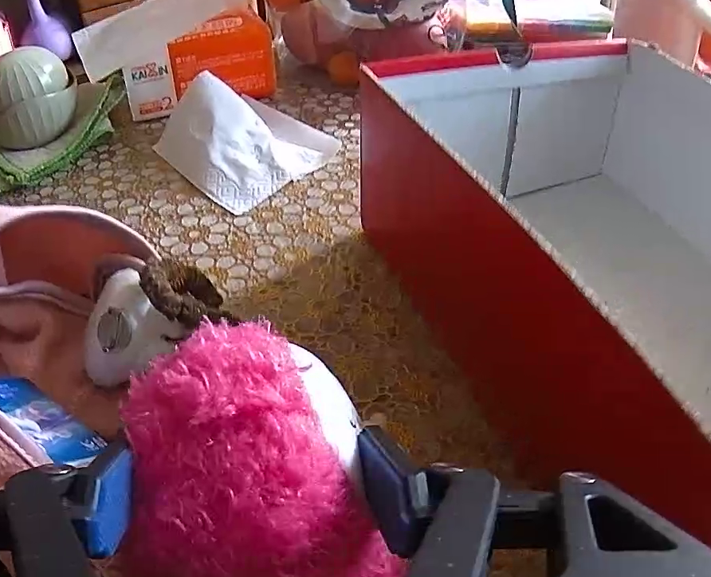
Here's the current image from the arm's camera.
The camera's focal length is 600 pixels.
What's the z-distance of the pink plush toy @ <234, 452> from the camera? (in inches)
Approximately 4.5 inches.
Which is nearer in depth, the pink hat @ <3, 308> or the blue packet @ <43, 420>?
The nearer one is the blue packet.
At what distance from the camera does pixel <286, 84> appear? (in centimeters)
Its depth is about 52.5 centimeters.
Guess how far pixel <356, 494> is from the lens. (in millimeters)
It's 118 millimeters away.
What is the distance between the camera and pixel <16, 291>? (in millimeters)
Looks like 259 millimeters.
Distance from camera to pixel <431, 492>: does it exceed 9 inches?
No
